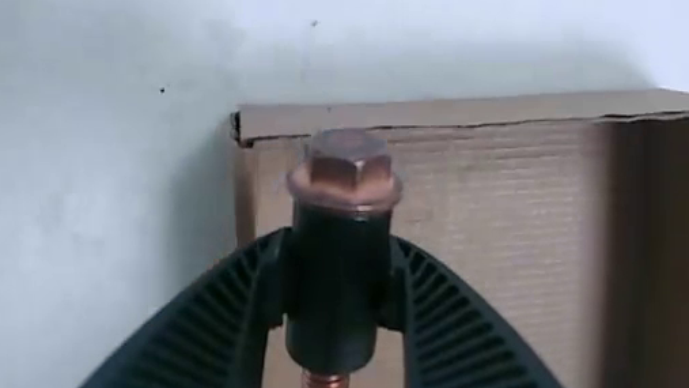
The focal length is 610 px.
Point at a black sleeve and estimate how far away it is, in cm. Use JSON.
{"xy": [333, 293], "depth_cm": 11.9}
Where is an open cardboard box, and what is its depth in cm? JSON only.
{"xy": [521, 218], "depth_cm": 21.7}
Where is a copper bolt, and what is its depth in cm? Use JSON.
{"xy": [345, 170], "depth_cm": 11.0}
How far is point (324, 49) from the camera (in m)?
0.196
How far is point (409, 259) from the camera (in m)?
0.120
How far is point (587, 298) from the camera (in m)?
0.227
